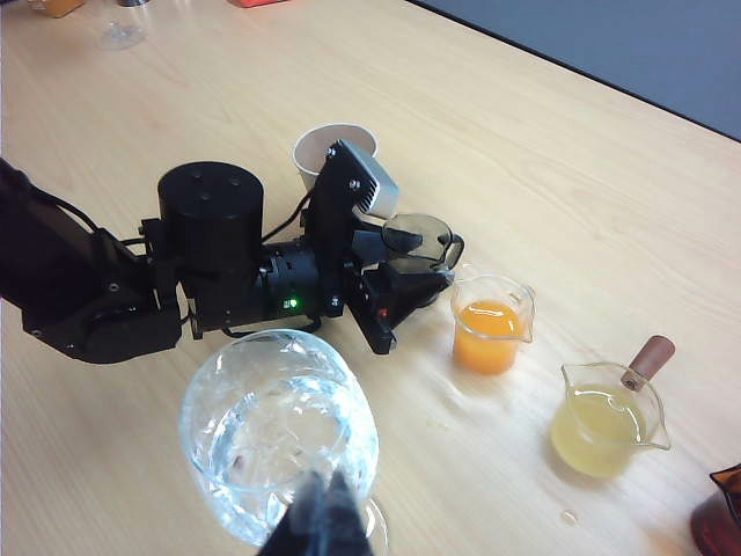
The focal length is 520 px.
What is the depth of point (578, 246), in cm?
49.6
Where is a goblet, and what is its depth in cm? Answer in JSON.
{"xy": [277, 447], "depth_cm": 21.2}
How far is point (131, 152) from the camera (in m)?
0.628
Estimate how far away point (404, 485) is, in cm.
36.6
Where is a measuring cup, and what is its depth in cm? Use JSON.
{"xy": [420, 242], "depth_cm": 43.6}
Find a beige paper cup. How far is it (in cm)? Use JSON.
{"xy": [310, 155], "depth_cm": 47.7}
